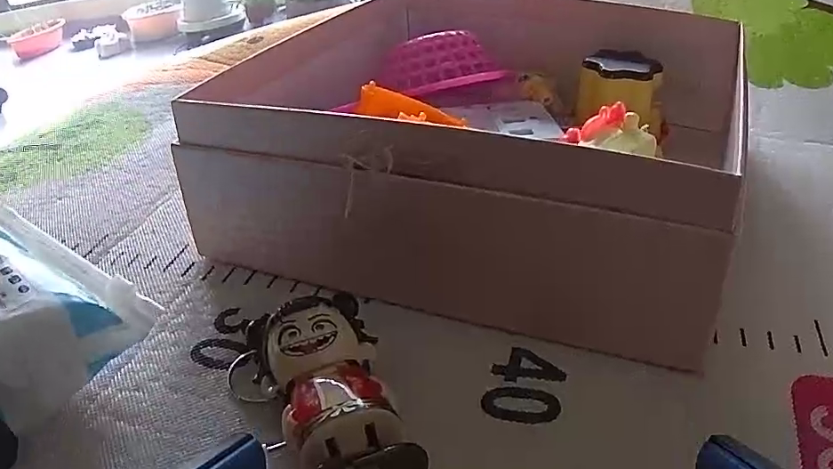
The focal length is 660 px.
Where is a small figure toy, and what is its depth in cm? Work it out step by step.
Position in the image: (314, 349)
Edges: (282, 425), (379, 381)
Apparent size = √((379 − 282)² + (425 − 381)²) = 107 px
Real size ≈ 2.8 cm
Distance from the camera = focal length × real size ÷ apparent size = 660 × 2.8 ÷ 107 = 17.3 cm
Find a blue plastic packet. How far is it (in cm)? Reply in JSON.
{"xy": [3, 325], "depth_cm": 16.2}
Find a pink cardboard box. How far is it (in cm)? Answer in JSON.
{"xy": [525, 237], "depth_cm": 19.3}
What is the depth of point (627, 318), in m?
0.20
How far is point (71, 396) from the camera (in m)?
0.18
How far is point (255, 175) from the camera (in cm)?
21.7
